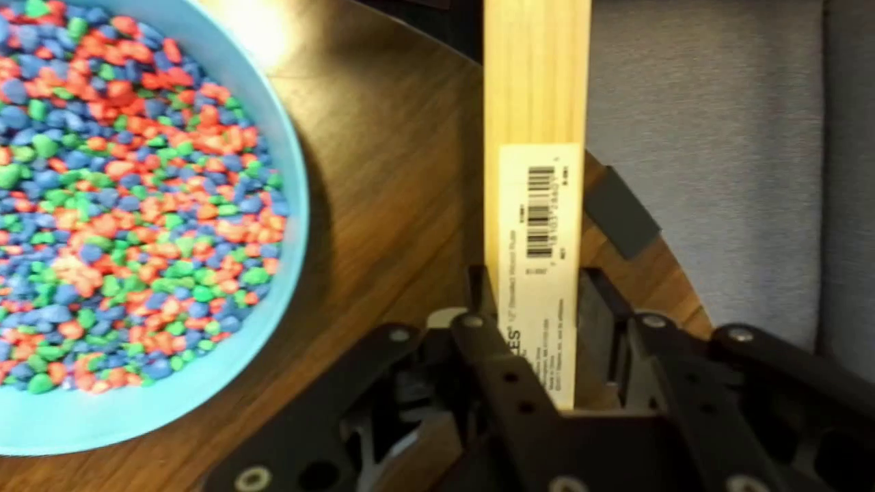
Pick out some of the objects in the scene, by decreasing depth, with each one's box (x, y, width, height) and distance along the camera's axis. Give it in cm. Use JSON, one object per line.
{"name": "gray fabric couch", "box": [588, 0, 287, 381], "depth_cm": 101.1}
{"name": "colorful gravel", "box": [0, 0, 289, 394], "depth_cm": 20.5}
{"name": "light blue bowl", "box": [0, 0, 309, 455], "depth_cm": 18.6}

